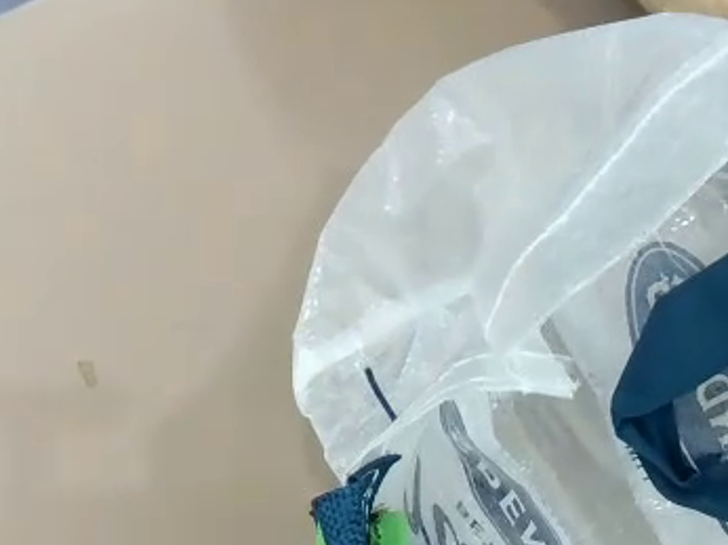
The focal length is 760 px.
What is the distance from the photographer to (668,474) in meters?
0.243

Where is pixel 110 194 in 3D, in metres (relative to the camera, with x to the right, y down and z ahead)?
(-0.119, -0.038, 0.346)

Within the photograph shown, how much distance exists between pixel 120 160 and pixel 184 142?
0.103 feet

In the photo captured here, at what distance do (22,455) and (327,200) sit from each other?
0.186 m

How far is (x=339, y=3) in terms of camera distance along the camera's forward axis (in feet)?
1.266

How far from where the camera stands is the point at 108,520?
1.044ft

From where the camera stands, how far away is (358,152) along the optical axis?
14.63 inches

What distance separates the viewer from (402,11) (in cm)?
39.2

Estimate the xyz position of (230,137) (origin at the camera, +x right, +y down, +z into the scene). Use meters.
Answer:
(-0.064, -0.065, 0.361)

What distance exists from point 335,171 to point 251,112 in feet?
0.166

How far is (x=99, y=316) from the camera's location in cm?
33.5

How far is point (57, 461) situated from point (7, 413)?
3.3 centimetres

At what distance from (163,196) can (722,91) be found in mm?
258

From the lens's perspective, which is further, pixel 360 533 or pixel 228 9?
pixel 228 9

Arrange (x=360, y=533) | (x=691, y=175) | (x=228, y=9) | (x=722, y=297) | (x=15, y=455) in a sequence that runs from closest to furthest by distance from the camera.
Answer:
(x=360, y=533) < (x=691, y=175) < (x=722, y=297) < (x=15, y=455) < (x=228, y=9)

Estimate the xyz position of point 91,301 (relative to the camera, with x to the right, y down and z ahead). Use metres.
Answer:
(-0.125, 0.011, 0.335)

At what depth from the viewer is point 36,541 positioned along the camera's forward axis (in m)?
0.310

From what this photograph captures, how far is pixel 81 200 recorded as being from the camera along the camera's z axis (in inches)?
13.49

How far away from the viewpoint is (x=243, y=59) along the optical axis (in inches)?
14.57

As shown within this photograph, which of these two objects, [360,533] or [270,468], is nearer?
[360,533]

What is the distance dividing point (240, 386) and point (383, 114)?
0.150 meters

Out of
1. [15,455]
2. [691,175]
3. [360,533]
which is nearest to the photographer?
[360,533]

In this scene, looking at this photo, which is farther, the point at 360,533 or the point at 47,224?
the point at 47,224
